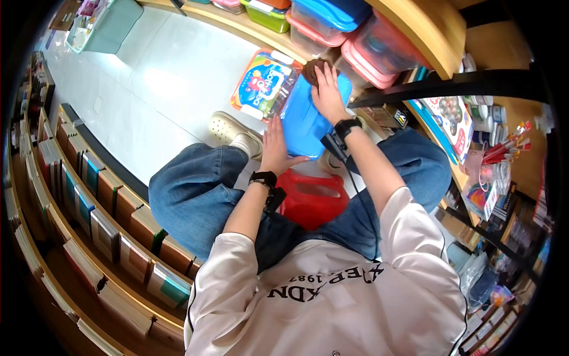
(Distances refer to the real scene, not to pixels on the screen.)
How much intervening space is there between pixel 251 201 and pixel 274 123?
0.206 meters

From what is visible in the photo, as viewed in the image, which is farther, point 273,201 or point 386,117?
point 386,117

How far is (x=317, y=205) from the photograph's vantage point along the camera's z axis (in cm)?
52.2

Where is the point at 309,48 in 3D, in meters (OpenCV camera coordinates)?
(0.100, -0.435, 0.511)

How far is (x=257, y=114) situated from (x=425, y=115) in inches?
19.80

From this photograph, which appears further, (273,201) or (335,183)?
(335,183)

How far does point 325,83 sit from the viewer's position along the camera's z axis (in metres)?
0.378

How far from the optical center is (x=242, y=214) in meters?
0.330

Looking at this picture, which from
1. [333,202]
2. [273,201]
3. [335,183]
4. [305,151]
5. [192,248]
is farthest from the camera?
[335,183]

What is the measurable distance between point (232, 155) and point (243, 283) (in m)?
0.331

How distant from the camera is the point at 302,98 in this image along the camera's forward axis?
434 millimetres

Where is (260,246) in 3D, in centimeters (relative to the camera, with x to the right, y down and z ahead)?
(-4.3, 15.7, 37.6)

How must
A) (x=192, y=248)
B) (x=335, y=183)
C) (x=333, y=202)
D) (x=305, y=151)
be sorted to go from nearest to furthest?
1. (x=192, y=248)
2. (x=305, y=151)
3. (x=333, y=202)
4. (x=335, y=183)

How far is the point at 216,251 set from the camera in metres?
0.265

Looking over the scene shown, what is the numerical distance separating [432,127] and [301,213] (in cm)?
45.5

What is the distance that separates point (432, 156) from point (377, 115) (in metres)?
0.299

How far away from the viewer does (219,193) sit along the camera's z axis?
1.107ft

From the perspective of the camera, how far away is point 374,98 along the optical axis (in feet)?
1.660

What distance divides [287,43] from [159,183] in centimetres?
58.9

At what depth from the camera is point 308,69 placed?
1.326 ft

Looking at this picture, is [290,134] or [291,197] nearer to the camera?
[290,134]

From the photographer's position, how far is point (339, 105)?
0.366 m

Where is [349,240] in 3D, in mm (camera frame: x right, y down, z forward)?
(169, 162, 405)
